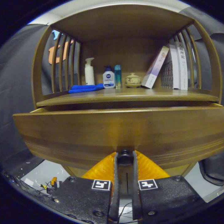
Query: How distant is point <42, 100> from the partly open drawer at <126, 130>? (Unit: inches) Tell me briefly.
Result: Just about 11.4 inches.
Query: Is the camera more than 2 inches away from the partly open drawer at <126, 130>? Return a boolean.
Result: true
Query: Between point <98, 50> and point <47, 103>, what's closest to the camera? Tell me briefly.
Result: Point <47, 103>, I think.
Query: Point <42, 100> closer than 8 inches to the lens? Return a boolean.
Result: false
